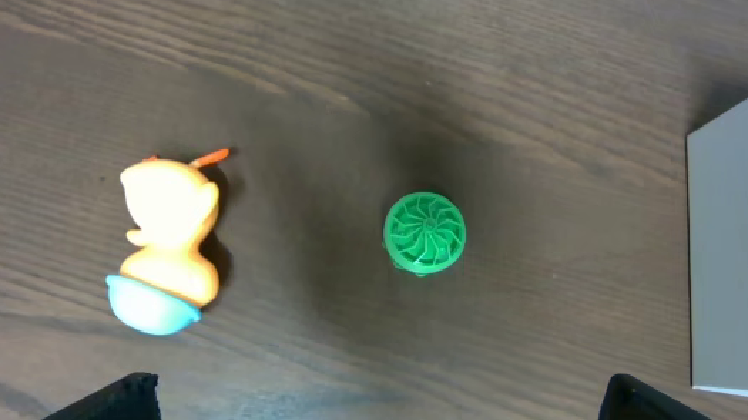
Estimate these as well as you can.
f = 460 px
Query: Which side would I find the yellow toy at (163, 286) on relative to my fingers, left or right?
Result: I'm going with left.
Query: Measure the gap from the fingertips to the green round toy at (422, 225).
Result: That's about 19.7 cm.
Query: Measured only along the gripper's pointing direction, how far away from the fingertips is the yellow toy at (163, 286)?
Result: Roughly 14.2 cm.
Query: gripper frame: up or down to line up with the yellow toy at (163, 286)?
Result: To aim directly at the yellow toy at (163, 286), the end effector must shift, in its own frame, down.
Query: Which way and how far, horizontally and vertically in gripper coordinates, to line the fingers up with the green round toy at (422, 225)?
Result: It's 3.0 cm to the right and 4.8 cm down.
